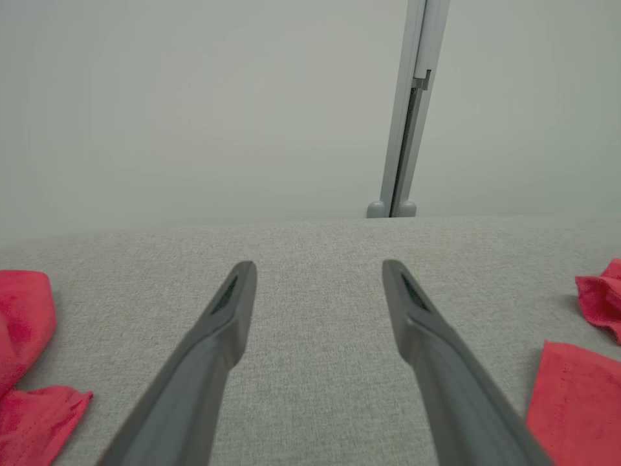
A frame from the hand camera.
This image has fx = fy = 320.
**Question:** Find the depth of the point at x=281, y=154.
Options: 0.644 m | 0.367 m | 0.209 m
**Answer:** 0.644 m

**Question:** Need the farther of the vertical metal post at x=407, y=130 and the point at x=226, y=447 from the camera.
Options: the vertical metal post at x=407, y=130 | the point at x=226, y=447
**Answer:** the vertical metal post at x=407, y=130

**Question:** Tell me the distance from the viewpoint to the point at x=387, y=29.
Options: 0.548 m | 0.299 m
**Answer:** 0.548 m

**Question:** Which has the lower depth value, the point at x=84, y=236 or the point at x=510, y=160?
Options: the point at x=510, y=160 | the point at x=84, y=236
**Answer:** the point at x=84, y=236

**Question:** Which one's further back, the point at x=55, y=400 or the point at x=473, y=81?
Options: the point at x=473, y=81 | the point at x=55, y=400
**Answer:** the point at x=473, y=81

**Question:** How distant is the vertical metal post at x=407, y=130 from the point at x=387, y=29?
Options: 0.108 m | 0.188 m
**Answer:** 0.188 m

**Question:** How far off is the point at x=281, y=154 from the point at x=84, y=236?
Options: 0.380 m | 0.728 m
**Answer:** 0.380 m

